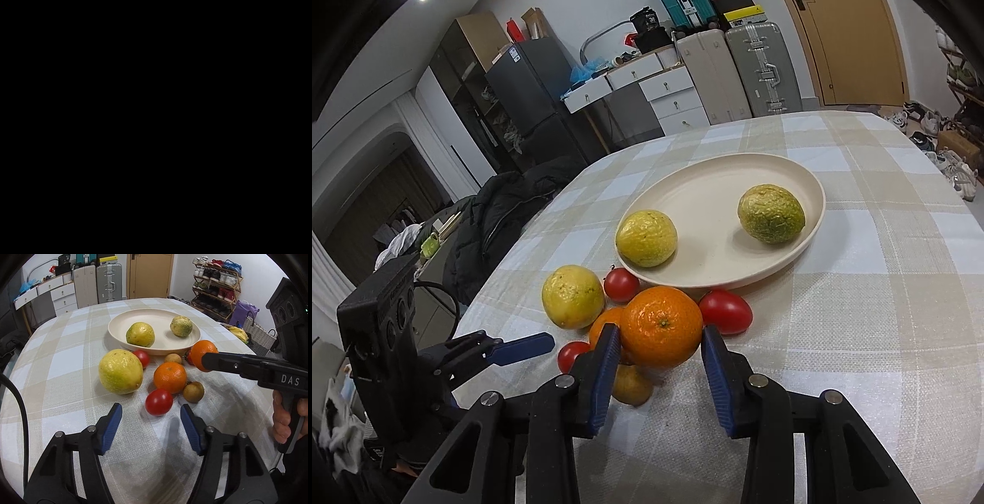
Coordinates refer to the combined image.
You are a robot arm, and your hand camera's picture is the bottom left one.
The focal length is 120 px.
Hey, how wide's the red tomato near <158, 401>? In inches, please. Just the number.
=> 1.1
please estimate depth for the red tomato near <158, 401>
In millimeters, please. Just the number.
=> 115
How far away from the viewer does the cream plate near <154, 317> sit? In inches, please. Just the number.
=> 11.7
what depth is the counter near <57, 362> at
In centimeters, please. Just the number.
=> 17.7
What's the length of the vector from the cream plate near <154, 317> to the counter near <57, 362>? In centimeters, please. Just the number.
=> 25.9
